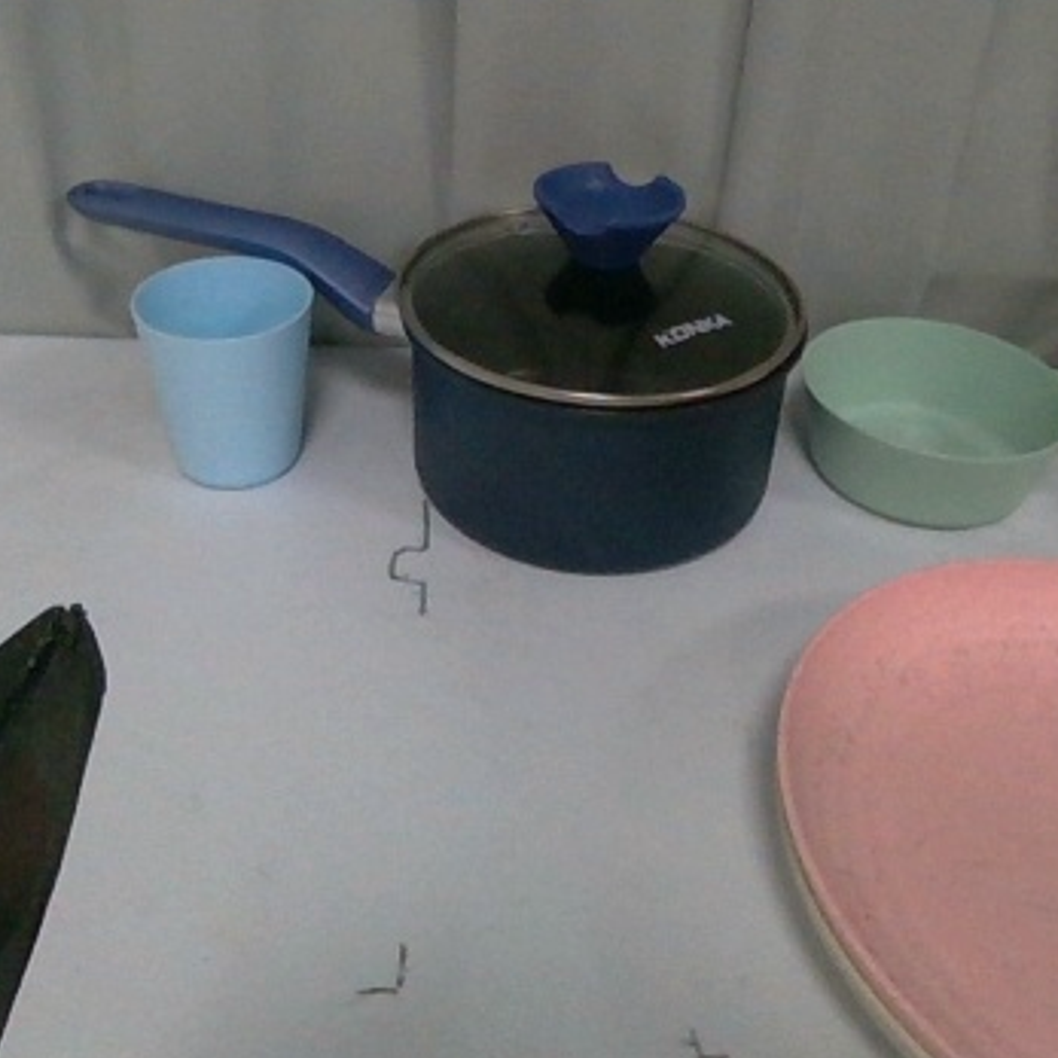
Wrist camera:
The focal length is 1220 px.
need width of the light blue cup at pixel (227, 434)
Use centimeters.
6.5

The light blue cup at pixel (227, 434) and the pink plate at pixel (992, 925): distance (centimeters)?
33.3

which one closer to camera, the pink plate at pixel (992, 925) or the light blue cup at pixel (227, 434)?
pink plate

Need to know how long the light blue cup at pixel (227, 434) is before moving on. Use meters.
0.102

